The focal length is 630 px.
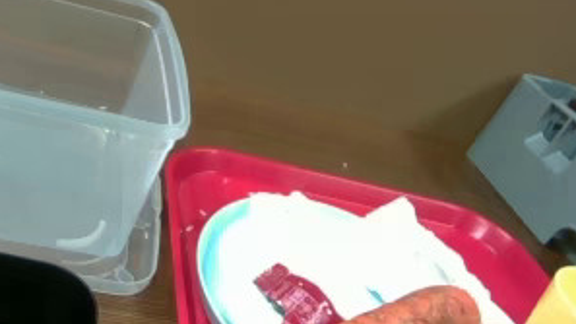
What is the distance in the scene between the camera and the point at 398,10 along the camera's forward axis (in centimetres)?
63.4

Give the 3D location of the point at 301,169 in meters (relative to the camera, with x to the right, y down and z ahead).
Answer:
(0.008, 0.006, 0.507)

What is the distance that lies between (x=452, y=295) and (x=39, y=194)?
242 millimetres

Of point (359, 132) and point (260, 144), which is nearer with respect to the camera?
point (260, 144)

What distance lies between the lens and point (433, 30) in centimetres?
65.4

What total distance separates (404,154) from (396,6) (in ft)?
0.477

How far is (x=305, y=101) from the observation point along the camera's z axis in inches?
26.31

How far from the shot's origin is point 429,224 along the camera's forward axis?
54.6 cm

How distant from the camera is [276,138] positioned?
1.902 feet

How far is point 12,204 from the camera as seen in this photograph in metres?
0.312

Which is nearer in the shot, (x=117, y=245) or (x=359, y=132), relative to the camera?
(x=117, y=245)

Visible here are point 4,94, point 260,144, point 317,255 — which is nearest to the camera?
point 4,94

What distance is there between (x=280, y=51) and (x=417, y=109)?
17.0 centimetres

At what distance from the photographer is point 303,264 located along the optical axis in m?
0.409

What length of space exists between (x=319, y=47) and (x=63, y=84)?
0.908 ft

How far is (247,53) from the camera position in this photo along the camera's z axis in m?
0.623

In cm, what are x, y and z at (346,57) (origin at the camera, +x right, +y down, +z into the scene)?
(5.5, -10.5, 64.9)

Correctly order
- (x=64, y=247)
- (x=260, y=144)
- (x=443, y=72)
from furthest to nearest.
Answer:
(x=443, y=72) → (x=260, y=144) → (x=64, y=247)

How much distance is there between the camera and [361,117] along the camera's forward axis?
694 mm

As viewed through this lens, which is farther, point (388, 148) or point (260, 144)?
point (388, 148)

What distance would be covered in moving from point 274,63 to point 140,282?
0.343 metres

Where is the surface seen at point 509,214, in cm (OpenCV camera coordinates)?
(20.0, 4.8, 63.6)

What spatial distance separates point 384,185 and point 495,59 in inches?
8.02
